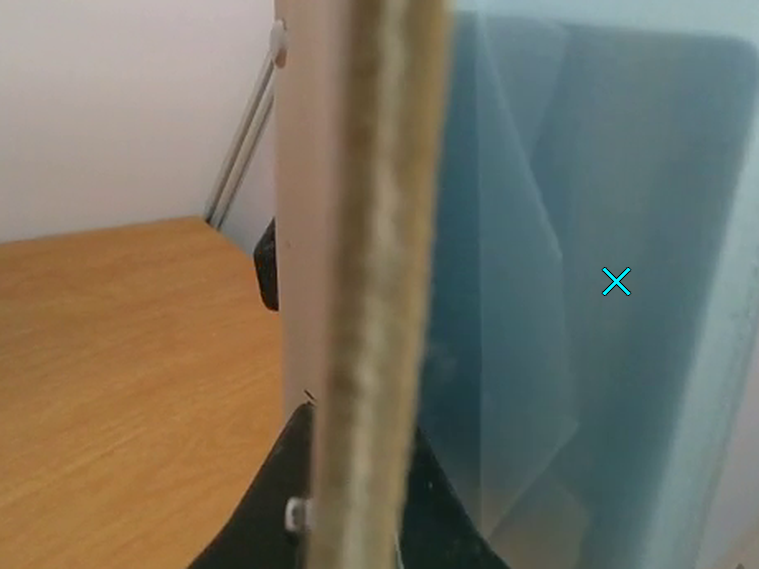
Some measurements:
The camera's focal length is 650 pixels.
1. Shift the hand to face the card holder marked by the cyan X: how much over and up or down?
1.5 inches to the right; 0.9 inches up
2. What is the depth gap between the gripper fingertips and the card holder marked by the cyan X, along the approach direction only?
0.3 inches
